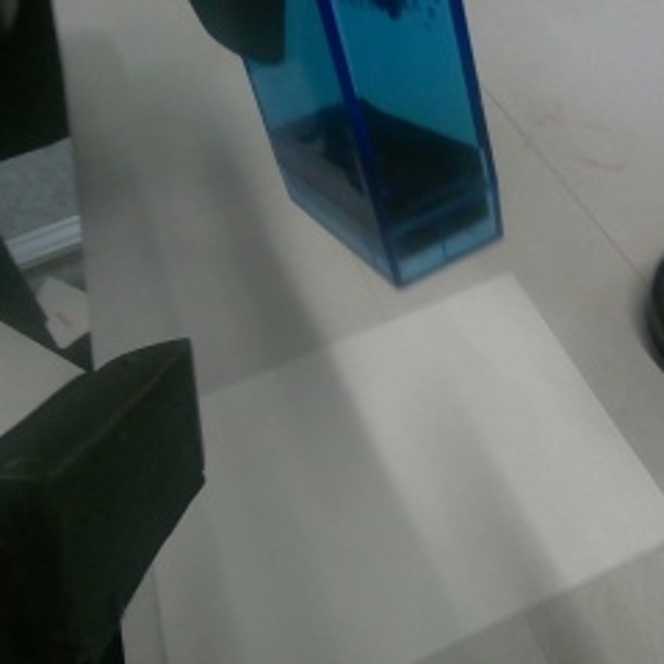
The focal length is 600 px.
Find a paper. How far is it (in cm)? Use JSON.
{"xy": [432, 491], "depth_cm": 18.4}
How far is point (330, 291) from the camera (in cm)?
23.2
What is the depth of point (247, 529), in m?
0.18
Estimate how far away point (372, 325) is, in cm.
22.1
